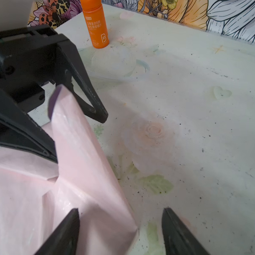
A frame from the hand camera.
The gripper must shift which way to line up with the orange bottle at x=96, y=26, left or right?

Left.

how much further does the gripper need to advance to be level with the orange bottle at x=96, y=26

400 millimetres.

